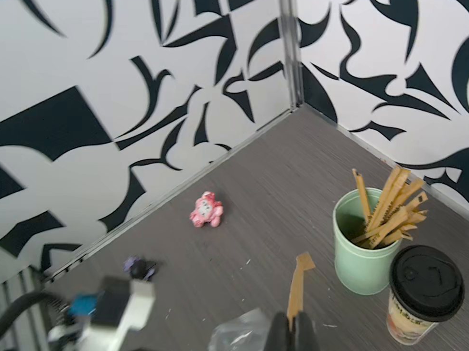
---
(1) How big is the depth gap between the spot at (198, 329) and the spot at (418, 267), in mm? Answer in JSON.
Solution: {"estimate_mm": 222}
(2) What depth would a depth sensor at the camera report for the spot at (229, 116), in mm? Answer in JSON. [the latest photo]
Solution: {"estimate_mm": 840}
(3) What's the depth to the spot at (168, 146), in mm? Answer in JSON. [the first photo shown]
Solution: {"estimate_mm": 790}
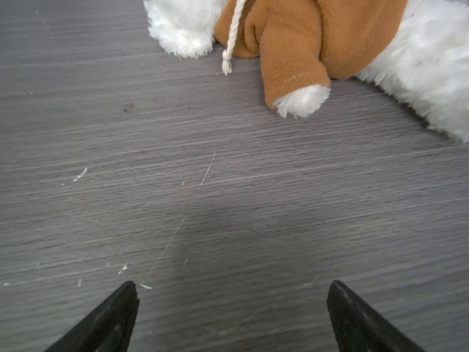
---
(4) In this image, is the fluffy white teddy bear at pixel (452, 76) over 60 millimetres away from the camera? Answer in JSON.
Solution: {"estimate": true}
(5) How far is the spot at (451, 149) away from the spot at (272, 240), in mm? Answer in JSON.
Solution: {"estimate_mm": 158}
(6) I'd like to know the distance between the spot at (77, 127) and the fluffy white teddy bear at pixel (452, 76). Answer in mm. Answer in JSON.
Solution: {"estimate_mm": 269}
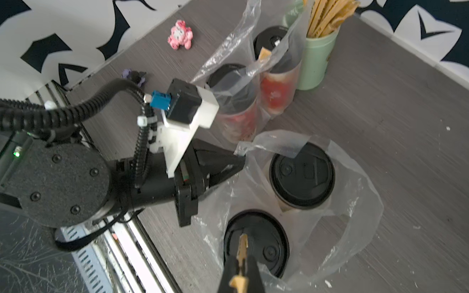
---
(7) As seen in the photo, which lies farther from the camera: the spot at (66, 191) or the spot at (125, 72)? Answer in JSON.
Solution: {"estimate": "spot at (125, 72)"}
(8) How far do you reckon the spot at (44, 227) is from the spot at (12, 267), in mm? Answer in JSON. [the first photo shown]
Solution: {"estimate_mm": 96}
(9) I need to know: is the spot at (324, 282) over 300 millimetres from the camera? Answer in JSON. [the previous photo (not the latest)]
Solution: {"estimate": false}
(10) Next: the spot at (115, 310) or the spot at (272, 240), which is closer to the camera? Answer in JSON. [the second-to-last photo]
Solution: {"estimate": "spot at (115, 310)"}
